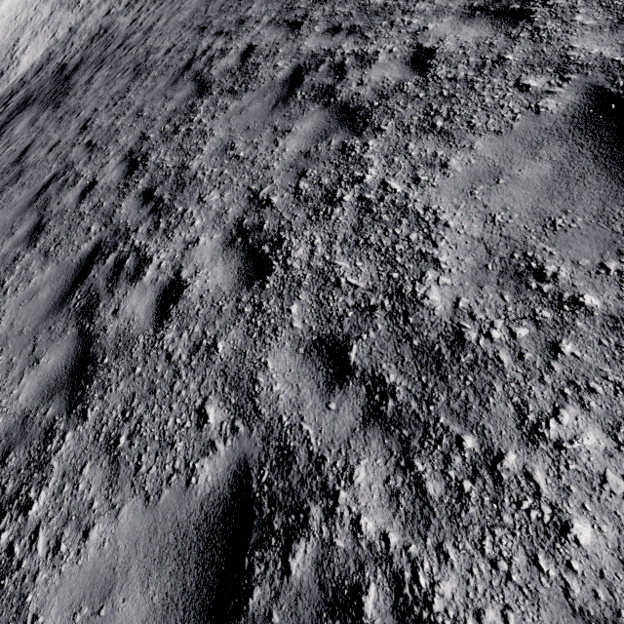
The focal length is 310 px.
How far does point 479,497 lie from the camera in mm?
1590

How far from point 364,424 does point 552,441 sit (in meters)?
0.97

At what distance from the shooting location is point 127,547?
2.12 m

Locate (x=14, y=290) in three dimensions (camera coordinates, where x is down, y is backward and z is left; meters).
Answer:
(-0.33, -4.76, 4.55)

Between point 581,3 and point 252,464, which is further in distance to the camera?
point 581,3

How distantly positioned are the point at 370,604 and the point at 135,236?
4.50m

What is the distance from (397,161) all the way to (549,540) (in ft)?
9.89

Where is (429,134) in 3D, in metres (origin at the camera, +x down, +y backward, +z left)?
(-1.76, -3.09, -1.16)

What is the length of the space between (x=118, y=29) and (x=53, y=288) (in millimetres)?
15141

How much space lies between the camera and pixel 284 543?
1.79m

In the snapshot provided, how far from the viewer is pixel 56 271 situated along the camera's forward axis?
4551 mm

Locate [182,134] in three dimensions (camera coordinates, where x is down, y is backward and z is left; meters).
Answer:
(-3.07, -5.38, 2.23)

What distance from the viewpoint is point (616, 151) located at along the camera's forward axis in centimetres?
227

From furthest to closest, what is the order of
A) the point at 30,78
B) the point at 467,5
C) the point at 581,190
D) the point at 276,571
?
the point at 30,78 → the point at 467,5 → the point at 581,190 → the point at 276,571

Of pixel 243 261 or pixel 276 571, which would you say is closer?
pixel 276 571

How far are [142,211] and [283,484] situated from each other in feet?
13.9

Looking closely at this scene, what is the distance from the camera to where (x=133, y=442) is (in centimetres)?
253

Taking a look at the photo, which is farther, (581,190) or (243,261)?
(243,261)

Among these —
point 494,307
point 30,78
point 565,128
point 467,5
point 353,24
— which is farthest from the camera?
point 30,78

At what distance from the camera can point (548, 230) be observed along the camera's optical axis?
2.16m

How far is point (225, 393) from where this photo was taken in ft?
8.01

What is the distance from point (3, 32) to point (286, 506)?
3298 cm

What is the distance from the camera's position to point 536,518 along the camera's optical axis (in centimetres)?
148
